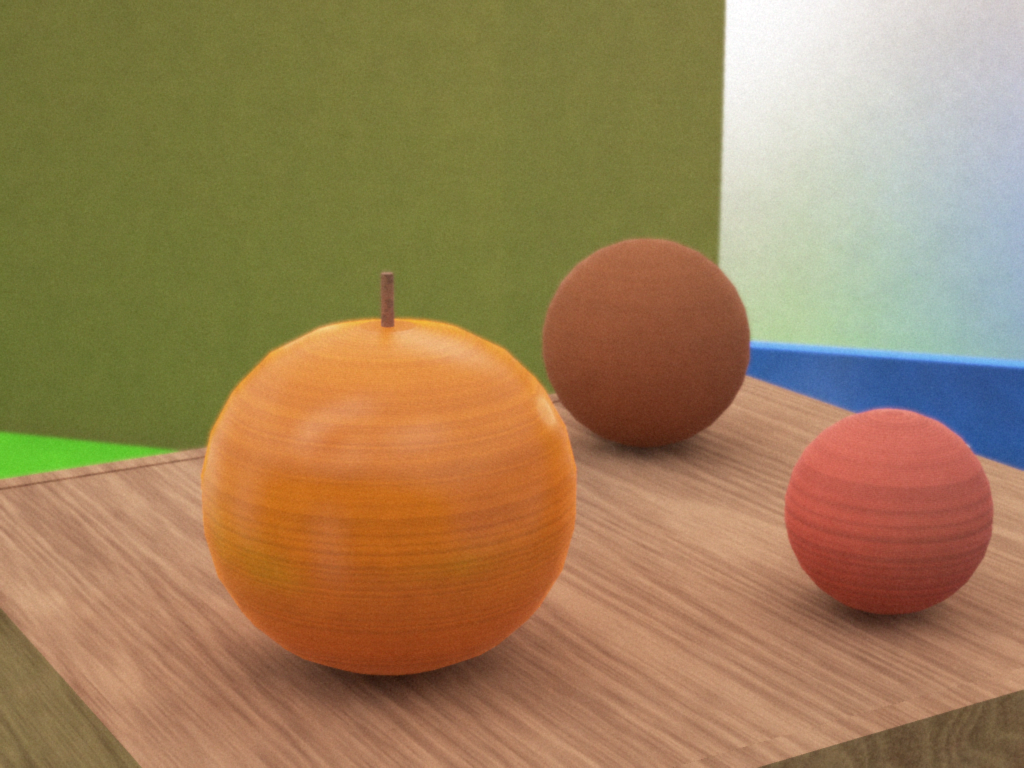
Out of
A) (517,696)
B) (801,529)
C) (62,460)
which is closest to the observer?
(517,696)

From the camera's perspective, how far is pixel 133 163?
4578mm

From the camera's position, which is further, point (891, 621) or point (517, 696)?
point (891, 621)

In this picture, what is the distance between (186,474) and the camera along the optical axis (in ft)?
1.569

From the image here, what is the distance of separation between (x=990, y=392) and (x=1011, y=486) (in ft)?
3.239

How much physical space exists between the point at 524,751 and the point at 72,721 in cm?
9.1

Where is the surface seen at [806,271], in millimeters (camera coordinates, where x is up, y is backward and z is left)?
(185, -3007, -483)

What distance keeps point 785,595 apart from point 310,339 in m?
0.122

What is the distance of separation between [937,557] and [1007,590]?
0.043 metres

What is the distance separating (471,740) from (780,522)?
0.458ft

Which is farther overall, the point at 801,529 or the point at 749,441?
the point at 749,441

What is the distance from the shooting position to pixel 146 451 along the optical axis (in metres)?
4.732

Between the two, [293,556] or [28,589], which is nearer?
[293,556]

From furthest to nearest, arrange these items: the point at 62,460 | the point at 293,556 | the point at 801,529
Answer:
1. the point at 62,460
2. the point at 801,529
3. the point at 293,556

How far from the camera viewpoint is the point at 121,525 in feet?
1.440

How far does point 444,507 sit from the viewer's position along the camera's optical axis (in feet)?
1.054

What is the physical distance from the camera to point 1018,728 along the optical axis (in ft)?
1.145

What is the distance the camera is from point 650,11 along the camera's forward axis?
13.366 ft

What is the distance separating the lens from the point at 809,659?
0.362 meters

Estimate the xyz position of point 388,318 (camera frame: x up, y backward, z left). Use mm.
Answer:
(12, -345, 23)

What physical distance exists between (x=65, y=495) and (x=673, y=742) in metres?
0.198

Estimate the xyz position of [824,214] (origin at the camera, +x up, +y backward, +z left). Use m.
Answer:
(0.275, -2.975, -0.507)

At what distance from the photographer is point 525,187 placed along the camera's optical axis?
4266 mm
